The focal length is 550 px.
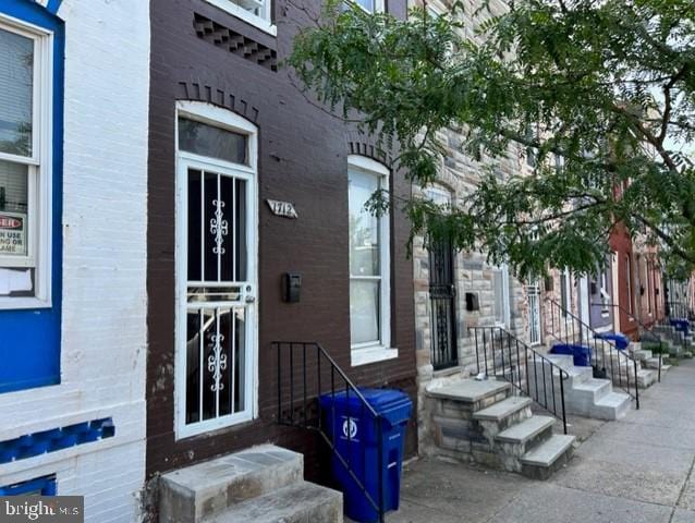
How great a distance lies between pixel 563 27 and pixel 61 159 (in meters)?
3.55

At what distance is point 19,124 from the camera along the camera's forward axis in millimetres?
3319

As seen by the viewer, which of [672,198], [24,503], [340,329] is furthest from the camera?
[340,329]

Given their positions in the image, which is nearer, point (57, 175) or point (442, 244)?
point (57, 175)

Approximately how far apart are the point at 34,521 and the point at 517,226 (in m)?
4.51

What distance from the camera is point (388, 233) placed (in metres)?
6.55

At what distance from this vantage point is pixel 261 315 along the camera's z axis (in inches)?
186

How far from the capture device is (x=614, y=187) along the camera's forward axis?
16.0ft

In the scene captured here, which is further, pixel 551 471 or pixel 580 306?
pixel 580 306

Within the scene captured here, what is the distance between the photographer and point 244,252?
4727 mm

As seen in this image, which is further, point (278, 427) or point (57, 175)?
point (278, 427)

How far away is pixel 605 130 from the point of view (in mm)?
4767

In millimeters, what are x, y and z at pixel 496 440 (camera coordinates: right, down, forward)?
(1661, 2003, 6092)

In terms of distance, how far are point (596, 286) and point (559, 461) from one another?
30.6ft

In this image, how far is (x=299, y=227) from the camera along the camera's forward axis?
5.20 meters

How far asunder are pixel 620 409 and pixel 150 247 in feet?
25.0

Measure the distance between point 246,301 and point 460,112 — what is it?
2.36 meters

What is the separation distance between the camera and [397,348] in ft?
21.1

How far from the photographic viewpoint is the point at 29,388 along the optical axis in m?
3.19

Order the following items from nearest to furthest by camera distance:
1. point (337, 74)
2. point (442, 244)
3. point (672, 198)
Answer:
point (672, 198) → point (337, 74) → point (442, 244)

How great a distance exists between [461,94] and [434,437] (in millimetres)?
4361

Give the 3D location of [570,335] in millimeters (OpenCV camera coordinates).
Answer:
(4945, 1634, 12108)

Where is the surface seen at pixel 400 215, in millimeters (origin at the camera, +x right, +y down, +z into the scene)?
(647, -567, 6684)
